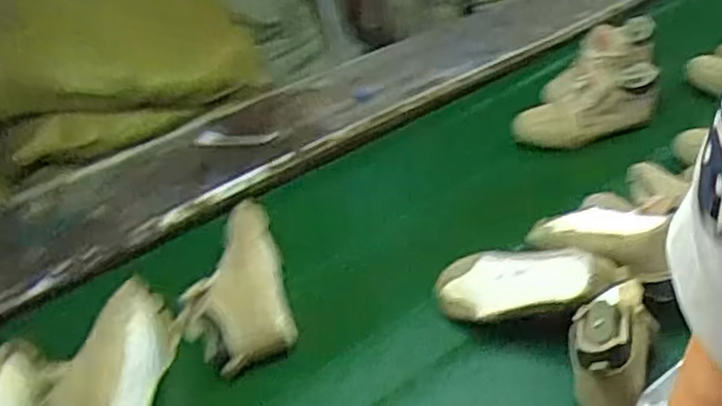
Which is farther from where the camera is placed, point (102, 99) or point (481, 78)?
point (102, 99)

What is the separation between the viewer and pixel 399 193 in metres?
1.399

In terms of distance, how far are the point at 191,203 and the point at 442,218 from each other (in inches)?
17.00

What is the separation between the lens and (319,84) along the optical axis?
1.543m

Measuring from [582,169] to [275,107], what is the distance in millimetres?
606

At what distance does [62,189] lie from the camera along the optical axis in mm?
1425

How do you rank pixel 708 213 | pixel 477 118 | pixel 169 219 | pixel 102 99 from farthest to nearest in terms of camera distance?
pixel 102 99, pixel 477 118, pixel 169 219, pixel 708 213

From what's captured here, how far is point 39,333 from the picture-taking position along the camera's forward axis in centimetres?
128.0

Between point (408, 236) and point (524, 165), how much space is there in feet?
0.839

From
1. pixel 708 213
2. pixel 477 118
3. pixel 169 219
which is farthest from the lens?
pixel 477 118

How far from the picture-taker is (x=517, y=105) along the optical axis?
1546mm

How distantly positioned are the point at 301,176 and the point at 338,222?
0.104 m

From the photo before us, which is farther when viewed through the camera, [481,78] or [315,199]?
[481,78]

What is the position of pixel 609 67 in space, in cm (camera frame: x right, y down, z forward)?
(46.5, -25.7, 134.4)

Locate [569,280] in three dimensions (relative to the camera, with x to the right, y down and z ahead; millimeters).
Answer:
(275, 100, 937)

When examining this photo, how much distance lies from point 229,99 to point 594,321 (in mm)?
1485

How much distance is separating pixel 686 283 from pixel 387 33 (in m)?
2.476

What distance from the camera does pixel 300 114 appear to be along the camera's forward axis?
5.042ft

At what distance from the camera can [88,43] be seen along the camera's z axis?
1.958m

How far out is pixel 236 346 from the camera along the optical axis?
42.54 inches

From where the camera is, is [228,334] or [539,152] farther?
[539,152]

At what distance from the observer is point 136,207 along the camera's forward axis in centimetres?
141.2

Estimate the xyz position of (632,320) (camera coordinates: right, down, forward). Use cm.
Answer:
(32.4, 13.9, 83.3)
